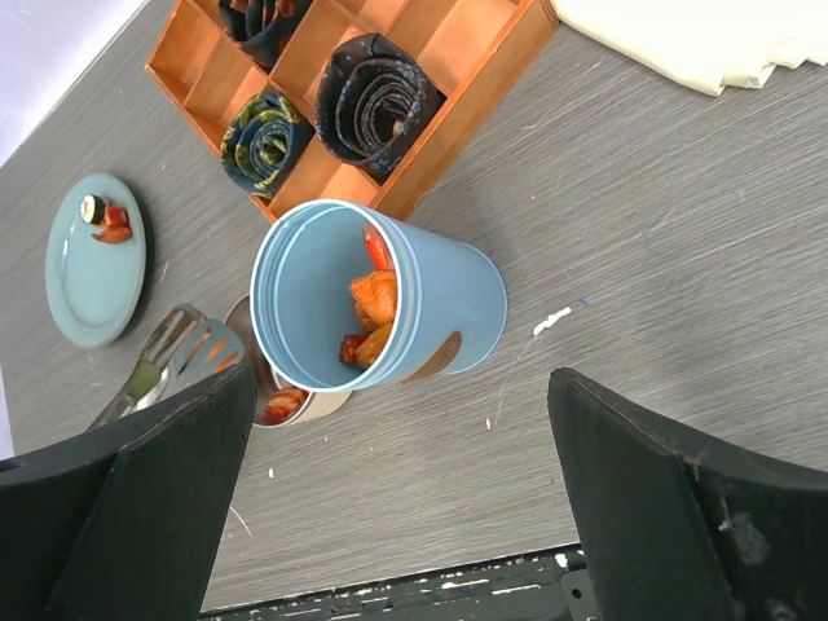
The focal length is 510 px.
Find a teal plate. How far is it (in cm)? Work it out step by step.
Pixel: (84, 277)
Endpoints: (91, 348), (102, 174)
Size in the image = √((102 − 91)² + (348 − 174)²) = 174 px
Physical size ≈ 21.7 cm
Depth = focal length × physical size ÷ size in the image = 510 × 21.7 ÷ 174 = 63.6 cm
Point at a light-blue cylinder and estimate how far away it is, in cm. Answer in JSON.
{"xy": [440, 304], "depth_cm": 28.2}
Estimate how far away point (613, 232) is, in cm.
34.5
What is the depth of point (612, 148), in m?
0.347
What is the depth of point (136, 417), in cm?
10.2
